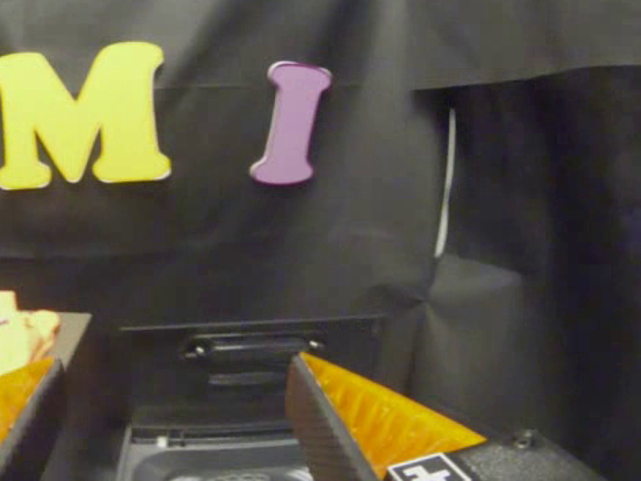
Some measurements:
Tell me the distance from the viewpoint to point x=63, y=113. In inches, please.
roughly 26.7 in
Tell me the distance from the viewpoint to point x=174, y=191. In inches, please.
roughly 32.9 in
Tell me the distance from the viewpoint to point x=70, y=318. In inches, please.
roughly 20.0 in
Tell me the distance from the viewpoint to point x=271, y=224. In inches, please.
roughly 37.6 in
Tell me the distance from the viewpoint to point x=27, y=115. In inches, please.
roughly 25.6 in
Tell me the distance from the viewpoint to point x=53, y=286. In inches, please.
roughly 31.5 in
